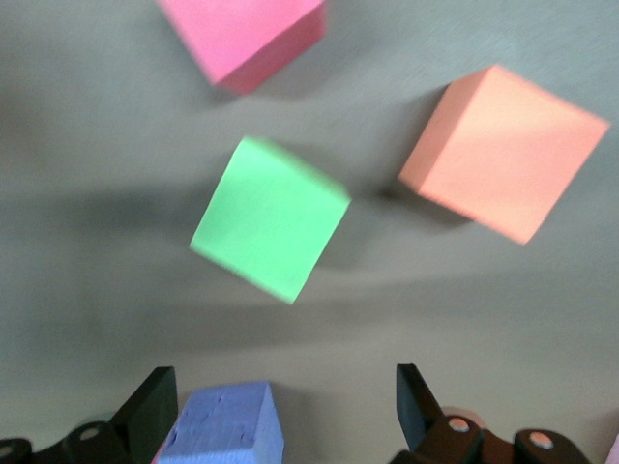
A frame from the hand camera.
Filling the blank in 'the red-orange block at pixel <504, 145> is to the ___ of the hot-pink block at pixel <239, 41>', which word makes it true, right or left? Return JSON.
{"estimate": "right"}
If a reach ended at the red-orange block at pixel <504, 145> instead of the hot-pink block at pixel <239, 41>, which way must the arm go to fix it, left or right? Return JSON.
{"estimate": "left"}
